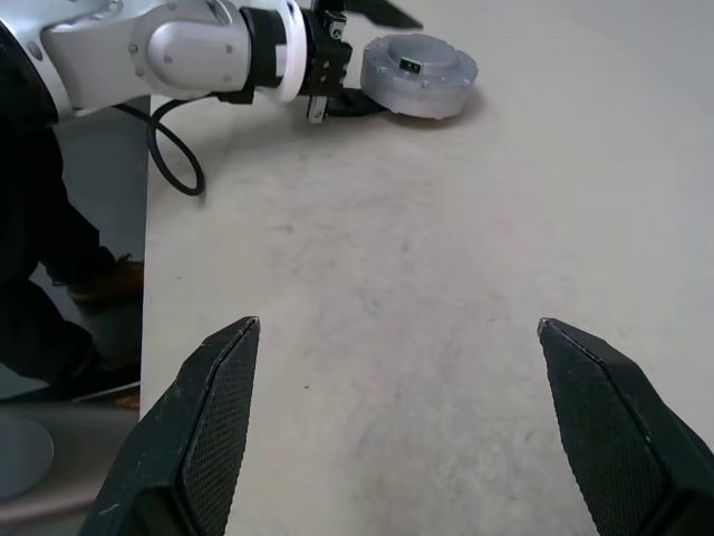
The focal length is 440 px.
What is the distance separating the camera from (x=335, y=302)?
236mm

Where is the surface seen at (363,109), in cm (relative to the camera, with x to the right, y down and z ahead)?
(0.8, -12.3, 34.2)

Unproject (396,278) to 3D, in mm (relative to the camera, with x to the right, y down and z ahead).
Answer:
(25, 5, 247)

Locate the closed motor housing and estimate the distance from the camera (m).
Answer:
(420, 77), 0.316 m

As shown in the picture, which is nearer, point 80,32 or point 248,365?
point 248,365

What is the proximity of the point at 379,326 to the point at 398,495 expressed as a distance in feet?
0.26

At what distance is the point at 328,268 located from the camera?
0.25 meters

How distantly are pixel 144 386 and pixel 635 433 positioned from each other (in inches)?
7.71

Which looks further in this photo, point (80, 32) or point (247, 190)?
point (247, 190)

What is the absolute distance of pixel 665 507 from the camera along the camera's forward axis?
61mm

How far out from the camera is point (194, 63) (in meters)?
0.24

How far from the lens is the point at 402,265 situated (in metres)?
0.25

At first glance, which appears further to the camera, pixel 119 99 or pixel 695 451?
pixel 119 99

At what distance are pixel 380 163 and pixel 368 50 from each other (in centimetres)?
9.0

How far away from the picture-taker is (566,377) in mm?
90

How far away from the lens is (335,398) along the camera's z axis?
0.655ft

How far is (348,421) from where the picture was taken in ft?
0.63

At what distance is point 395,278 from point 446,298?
30mm
